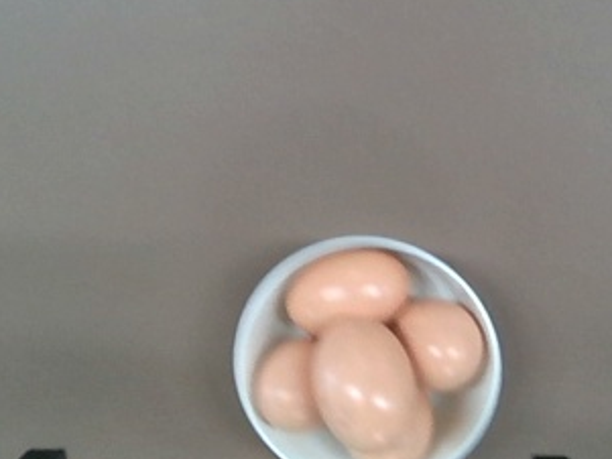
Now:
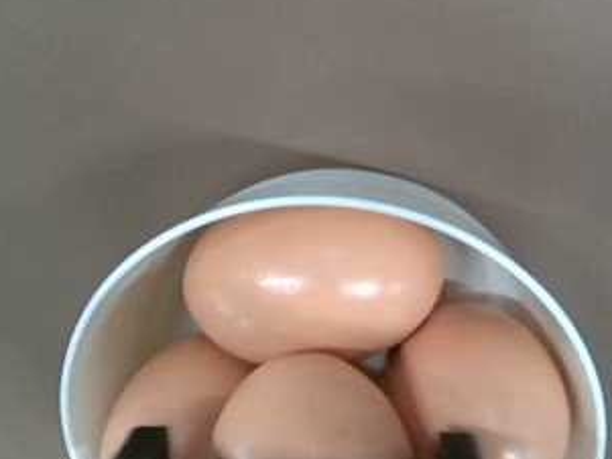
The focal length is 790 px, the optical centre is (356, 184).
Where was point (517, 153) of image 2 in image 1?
[440, 226]
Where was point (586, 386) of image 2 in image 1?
[485, 321]
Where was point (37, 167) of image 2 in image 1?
[201, 275]
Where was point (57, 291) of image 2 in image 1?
[214, 345]
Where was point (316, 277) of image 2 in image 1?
[348, 288]
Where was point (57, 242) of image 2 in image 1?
[213, 316]
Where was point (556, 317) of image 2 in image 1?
[460, 285]
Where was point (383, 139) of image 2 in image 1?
[373, 230]
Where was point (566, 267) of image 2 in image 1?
[479, 283]
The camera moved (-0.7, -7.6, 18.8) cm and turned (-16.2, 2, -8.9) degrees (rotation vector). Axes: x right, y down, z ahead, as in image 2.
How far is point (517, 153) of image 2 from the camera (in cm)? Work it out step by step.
Match in image 1: (440, 226)
Lens distortion: small
Without the rotation = (440, 226) rotated by (16.2, -2, 8.9) degrees = (424, 11)
Parallax in y = 11 - 153 = -142 px
Pixels from centre = 11 - 184 = -173 px
Depth = (focal length · move down - pixels from centre · move ahead) / parallax = (790 · (-7.6) - (-173) · 18.8) / (-142) = (-6004 - (-3252.4)) / (-142) = -2751.6 / (-142) = 19.4 cm
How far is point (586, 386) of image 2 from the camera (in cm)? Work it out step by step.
Match in image 1: (485, 321)
Lens distortion: small
Without the rotation = (485, 321) rotated by (16.2, -2, 8.9) degrees = (450, 113)
Parallax in y = 113 - 386 = -273 px
Pixels from centre = 113 - 184 = -71 px
Depth = (focal length · move down - pixels from centre · move ahead) / parallax = (790 · (-7.6) - (-71) · 18.8) / (-273) = (-6004 - (-1334.8)) / (-273) = -4669.2 / (-273) = 17.1 cm
